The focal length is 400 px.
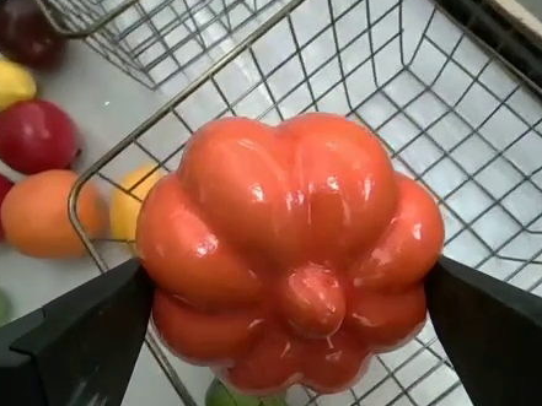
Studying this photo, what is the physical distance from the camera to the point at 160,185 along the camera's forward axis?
0.10 metres

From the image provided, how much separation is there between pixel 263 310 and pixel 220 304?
0.01 metres

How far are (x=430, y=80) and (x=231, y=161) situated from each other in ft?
0.99

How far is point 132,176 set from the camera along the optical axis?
1.006 ft

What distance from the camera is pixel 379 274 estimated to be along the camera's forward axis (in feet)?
0.31

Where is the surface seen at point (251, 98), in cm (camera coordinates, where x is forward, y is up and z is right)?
(35.6, 9.3, -1.8)

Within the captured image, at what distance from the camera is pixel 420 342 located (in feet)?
0.95

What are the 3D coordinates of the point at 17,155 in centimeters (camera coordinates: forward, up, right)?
(32.4, 4.0, -21.4)

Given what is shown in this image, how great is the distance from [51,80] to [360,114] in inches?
12.14

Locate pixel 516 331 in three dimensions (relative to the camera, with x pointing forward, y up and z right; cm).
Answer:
(7.5, -2.4, 4.5)

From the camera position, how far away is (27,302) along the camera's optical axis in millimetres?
343

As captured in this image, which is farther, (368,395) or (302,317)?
(368,395)

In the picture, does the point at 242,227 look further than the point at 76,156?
No

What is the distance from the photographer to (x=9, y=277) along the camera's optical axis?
0.35m

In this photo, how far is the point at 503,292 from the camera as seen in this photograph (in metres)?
0.08

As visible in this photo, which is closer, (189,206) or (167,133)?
(189,206)

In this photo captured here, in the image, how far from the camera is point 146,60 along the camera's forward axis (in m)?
0.38

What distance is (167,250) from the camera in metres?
0.09

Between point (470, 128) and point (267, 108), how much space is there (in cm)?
16.5

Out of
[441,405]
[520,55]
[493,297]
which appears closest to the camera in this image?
[493,297]

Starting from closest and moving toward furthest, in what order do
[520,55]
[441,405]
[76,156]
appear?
[441,405] → [520,55] → [76,156]

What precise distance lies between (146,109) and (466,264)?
0.30 metres

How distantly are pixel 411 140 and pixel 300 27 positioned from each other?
0.14 meters
